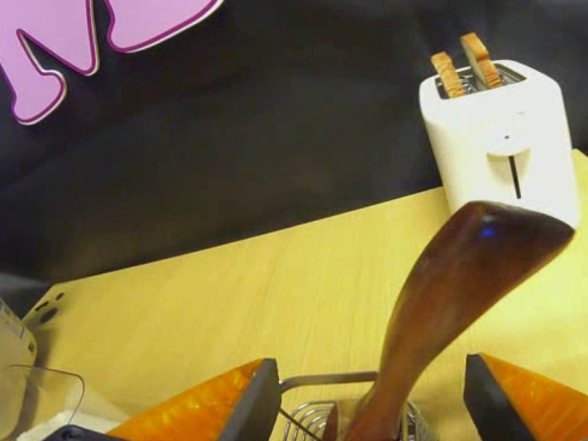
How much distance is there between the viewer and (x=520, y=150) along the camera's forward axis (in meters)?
0.249

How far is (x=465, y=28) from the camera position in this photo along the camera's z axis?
1.196ft

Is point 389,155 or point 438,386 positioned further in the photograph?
point 389,155

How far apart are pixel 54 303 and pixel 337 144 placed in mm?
708

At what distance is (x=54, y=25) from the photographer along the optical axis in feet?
1.145

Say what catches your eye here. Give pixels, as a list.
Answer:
- wooden spoon (424,336)

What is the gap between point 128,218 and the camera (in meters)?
0.594

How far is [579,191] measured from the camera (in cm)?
33.8

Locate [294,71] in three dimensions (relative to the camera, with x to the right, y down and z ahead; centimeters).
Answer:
(-0.4, -19.6, 41.7)

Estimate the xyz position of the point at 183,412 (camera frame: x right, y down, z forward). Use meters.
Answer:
(-0.038, 0.070, 0.107)

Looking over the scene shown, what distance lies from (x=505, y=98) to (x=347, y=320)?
0.852 feet

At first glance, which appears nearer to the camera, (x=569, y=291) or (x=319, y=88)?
(x=569, y=291)

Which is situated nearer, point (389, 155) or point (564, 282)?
point (564, 282)

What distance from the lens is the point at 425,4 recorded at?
1.139 ft

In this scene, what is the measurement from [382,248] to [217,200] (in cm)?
26.0

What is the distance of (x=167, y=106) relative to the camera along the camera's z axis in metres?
0.449

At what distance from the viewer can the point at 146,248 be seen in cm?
64.5

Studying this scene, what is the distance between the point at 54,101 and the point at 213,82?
0.233m
